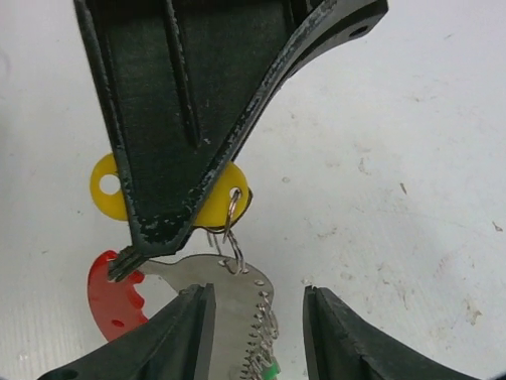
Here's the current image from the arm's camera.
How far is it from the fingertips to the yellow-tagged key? about 0.031 metres
